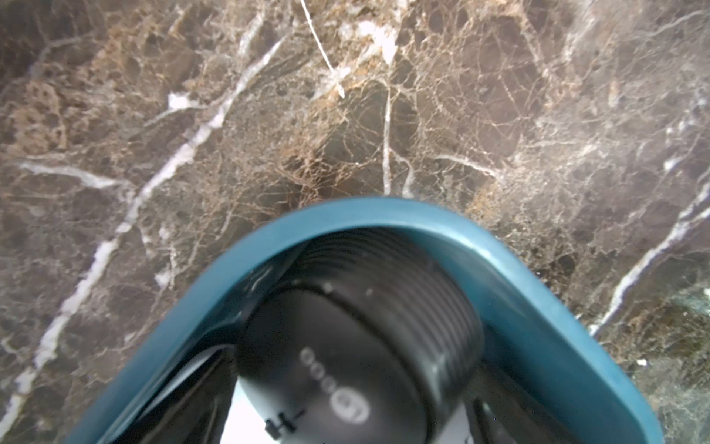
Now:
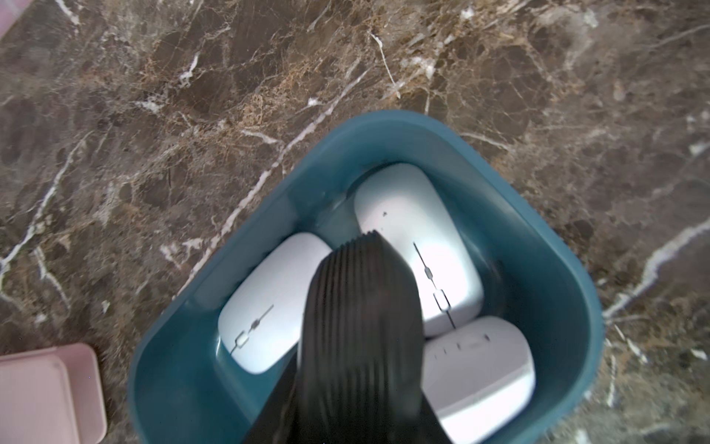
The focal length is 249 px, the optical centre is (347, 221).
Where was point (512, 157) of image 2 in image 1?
[499, 186]
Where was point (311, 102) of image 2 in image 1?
[175, 103]
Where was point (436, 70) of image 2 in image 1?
[399, 49]
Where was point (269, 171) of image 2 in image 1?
[112, 241]
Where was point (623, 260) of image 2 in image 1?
[597, 291]
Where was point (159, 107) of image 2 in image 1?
out of view
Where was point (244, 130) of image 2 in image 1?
[28, 162]
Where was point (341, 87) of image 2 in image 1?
[233, 72]
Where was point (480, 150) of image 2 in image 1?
[462, 180]
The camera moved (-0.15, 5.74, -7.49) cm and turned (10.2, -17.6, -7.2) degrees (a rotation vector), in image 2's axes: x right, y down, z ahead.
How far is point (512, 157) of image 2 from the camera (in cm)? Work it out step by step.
Same point in image 1: (499, 186)
Lens distortion: small
Corrected for the turn = (499, 186) rotated by (-10.2, 17.6, 7.2) degrees = (634, 258)
Parallax in x = 634 - 512 = 122 px
Pixels from centre = 634 - 347 = 287 px
Depth = (focal length * move right - pixels from centre * move ahead) / parallax = (249 * (-0.15) - 287 * (-7.49)) / 122 = (-37.35 - (-2149.63)) / 122 = 2112.28 / 122 = 17.3 cm
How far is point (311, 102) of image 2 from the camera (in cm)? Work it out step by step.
Same point in image 1: (175, 103)
Lens distortion: small, but non-square pixels can throw off triangulation
Depth ≈ 19.9 cm
